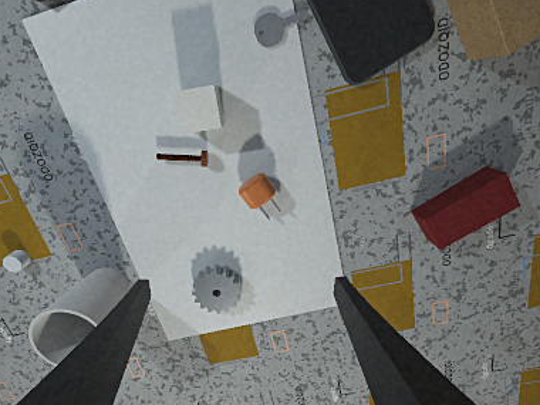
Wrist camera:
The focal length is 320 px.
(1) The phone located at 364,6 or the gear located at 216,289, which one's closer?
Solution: the phone
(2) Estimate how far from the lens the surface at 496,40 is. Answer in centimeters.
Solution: approx. 24.4 cm
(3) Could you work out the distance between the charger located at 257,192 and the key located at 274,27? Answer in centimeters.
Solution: approx. 13.0 cm
